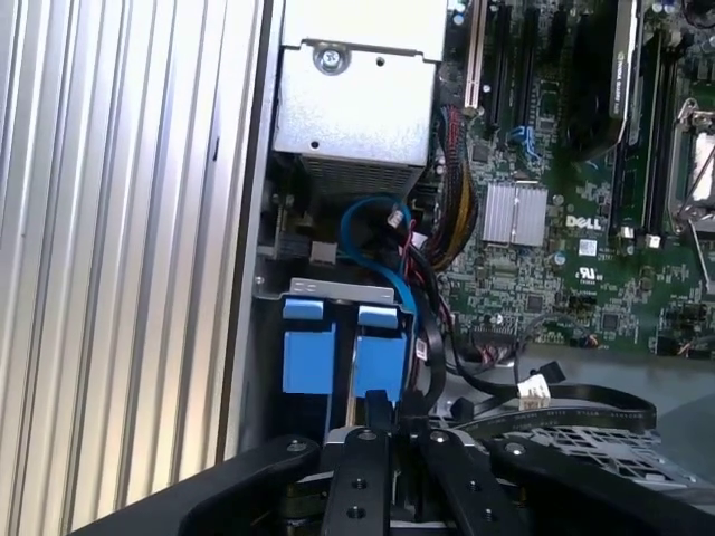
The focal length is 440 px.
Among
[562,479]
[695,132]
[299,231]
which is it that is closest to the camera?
[562,479]

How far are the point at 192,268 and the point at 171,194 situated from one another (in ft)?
0.194

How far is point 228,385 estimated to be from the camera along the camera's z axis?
0.567 ft

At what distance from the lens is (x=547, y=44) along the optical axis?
321 mm

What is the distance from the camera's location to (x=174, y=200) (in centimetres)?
33.8

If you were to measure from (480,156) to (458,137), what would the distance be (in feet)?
0.259

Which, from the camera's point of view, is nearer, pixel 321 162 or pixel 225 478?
pixel 225 478

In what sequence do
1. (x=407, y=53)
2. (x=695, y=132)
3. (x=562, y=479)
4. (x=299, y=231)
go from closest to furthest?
1. (x=562, y=479)
2. (x=407, y=53)
3. (x=299, y=231)
4. (x=695, y=132)

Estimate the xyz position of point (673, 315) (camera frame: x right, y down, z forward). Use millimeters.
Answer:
(233, 32, 324)

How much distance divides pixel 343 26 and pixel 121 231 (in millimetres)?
248

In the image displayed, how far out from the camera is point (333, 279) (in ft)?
0.775

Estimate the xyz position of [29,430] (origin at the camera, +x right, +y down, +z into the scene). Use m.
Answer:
(-0.251, 0.121, 0.334)

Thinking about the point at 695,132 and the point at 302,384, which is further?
the point at 695,132

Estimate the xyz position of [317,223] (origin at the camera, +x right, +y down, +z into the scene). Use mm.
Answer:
(-23, -27, 248)

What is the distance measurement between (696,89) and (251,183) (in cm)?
34.2

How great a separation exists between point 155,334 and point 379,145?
9.79 inches

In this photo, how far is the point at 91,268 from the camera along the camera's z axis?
336 mm

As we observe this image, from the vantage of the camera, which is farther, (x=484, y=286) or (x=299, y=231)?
(x=484, y=286)

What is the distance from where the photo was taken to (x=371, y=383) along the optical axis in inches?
7.31

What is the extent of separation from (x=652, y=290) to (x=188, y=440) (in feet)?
1.208

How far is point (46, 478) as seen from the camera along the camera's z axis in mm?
333

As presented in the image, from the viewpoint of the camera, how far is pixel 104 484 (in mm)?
335

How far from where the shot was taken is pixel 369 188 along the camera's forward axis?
0.743 ft
